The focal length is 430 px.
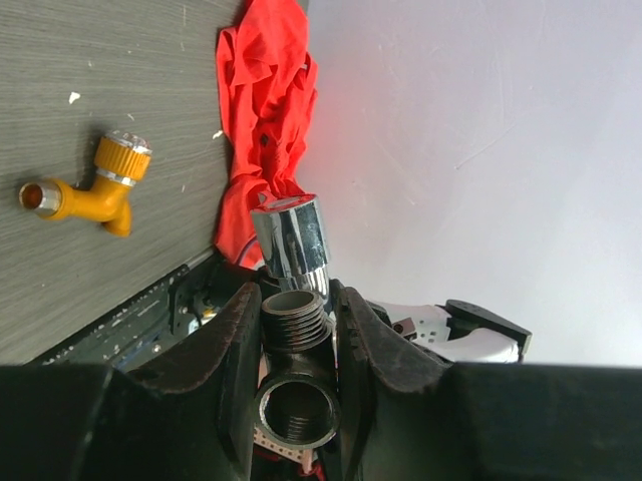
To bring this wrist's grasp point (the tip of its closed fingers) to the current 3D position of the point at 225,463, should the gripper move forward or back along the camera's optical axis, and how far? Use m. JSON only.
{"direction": "back", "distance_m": 0.074}

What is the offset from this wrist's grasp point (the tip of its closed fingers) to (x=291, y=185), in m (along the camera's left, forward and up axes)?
(0.036, 0.506, 0.101)

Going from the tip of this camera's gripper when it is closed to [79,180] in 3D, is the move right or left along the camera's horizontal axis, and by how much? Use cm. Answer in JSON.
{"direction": "left", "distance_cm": 17.1}

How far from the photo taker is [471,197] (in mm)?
768

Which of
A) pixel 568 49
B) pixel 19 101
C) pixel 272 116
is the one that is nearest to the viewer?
pixel 19 101

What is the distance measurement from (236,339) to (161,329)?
1.450 ft

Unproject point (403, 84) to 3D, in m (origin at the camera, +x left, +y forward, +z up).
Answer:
(-0.138, 0.735, 0.262)

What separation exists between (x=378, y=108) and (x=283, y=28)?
0.244 m

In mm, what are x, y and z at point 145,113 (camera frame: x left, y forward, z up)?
(153, 372, 111)

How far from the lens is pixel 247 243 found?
616 mm

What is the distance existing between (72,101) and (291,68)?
1.220 feet

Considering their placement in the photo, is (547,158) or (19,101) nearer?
(19,101)

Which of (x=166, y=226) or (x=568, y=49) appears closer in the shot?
(x=166, y=226)

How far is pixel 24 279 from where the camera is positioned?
0.287m

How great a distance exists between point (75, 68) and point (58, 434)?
32.1 centimetres

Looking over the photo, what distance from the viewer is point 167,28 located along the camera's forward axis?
1.209ft

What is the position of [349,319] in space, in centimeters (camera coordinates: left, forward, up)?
(-0.7, 10.8, -2.0)

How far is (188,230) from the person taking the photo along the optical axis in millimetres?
505

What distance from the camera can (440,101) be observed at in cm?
73.1

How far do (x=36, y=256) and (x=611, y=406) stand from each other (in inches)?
13.41

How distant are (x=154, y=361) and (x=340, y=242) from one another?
77.2 centimetres

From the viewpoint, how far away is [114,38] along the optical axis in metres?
0.313

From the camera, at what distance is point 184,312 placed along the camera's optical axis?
1.711 feet

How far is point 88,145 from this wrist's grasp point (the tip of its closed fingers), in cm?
25.0

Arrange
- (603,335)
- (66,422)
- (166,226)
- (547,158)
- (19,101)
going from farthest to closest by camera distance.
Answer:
(603,335) → (547,158) → (166,226) → (19,101) → (66,422)

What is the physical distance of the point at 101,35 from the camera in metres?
0.300

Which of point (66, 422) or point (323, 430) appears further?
point (323, 430)
